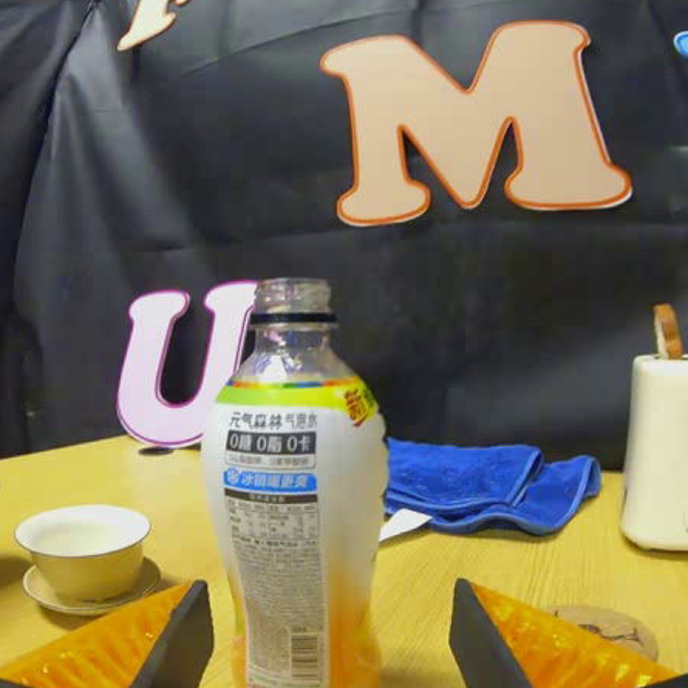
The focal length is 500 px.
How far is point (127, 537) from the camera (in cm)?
27.9
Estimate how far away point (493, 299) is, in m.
0.589
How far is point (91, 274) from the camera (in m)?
0.853
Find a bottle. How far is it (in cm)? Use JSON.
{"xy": [297, 453], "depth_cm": 14.6}
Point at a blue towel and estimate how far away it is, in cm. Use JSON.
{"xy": [455, 484], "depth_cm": 48.2}
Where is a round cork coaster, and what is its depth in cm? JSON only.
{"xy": [599, 620], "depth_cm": 24.3}
